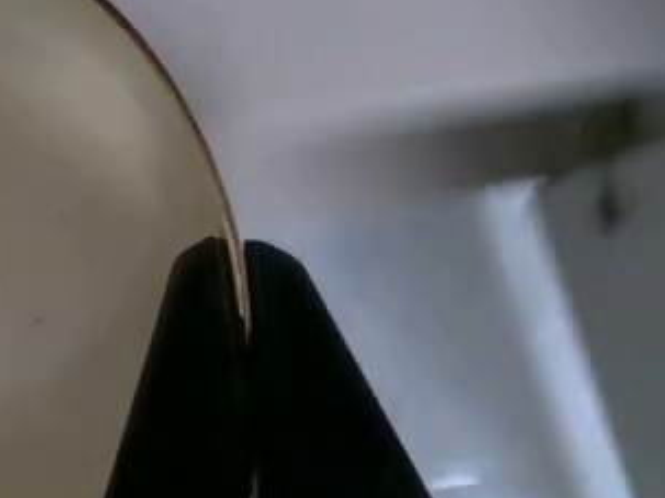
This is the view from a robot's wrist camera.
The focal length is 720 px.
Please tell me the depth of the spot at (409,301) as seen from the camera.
26.9 inches, roughly.
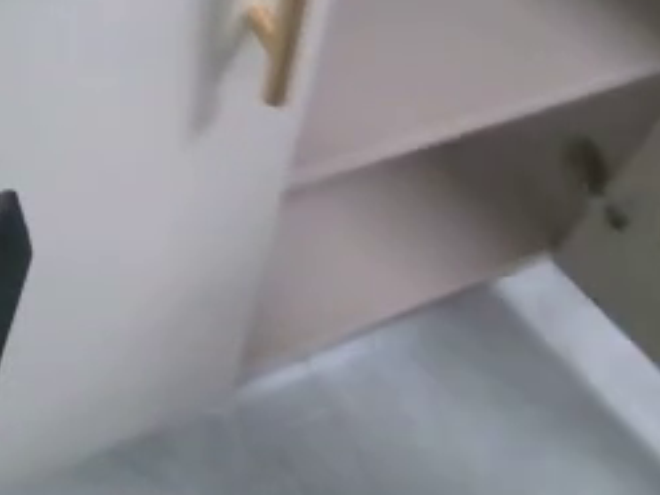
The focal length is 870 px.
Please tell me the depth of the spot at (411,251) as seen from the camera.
36.3 inches, roughly.
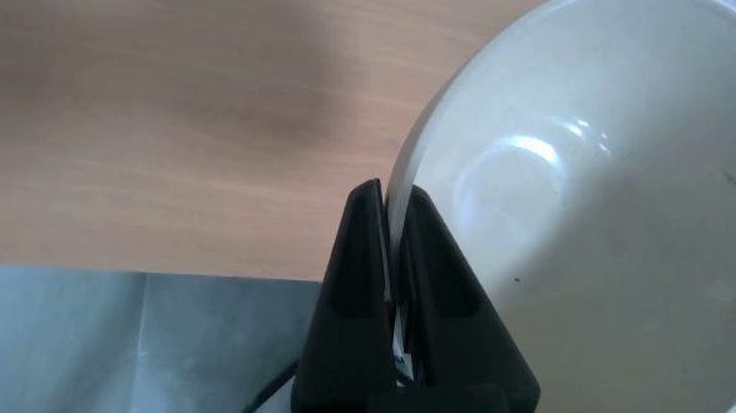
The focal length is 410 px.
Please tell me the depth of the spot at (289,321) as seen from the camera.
39.2 inches, roughly.
